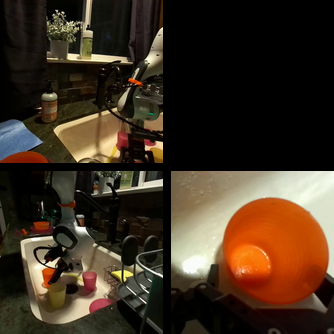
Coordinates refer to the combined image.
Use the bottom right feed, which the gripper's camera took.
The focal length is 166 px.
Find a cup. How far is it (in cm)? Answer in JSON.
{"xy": [280, 238], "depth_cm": 16.3}
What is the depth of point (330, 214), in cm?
22.5
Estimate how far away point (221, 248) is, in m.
0.193
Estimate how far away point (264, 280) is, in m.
0.187
